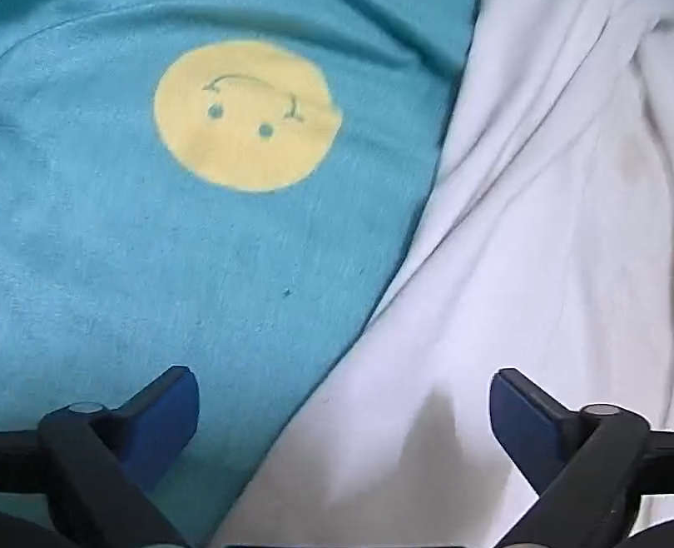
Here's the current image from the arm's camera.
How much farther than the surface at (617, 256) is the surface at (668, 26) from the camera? approximately 0.110 m
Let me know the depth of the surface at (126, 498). approximately 0.075 m
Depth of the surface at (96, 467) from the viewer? approximately 0.082 m
